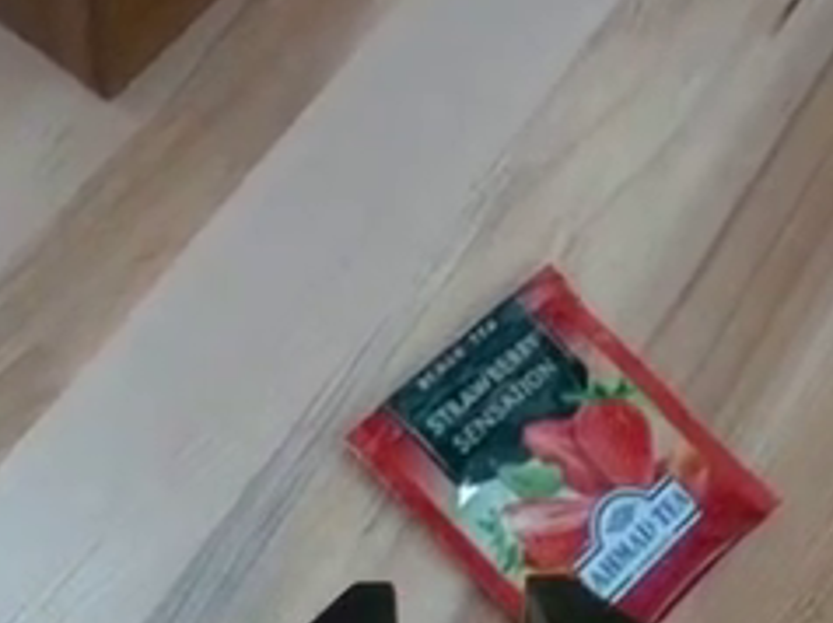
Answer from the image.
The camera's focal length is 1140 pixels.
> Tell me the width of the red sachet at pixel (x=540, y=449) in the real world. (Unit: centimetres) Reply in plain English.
It measures about 7.4cm.
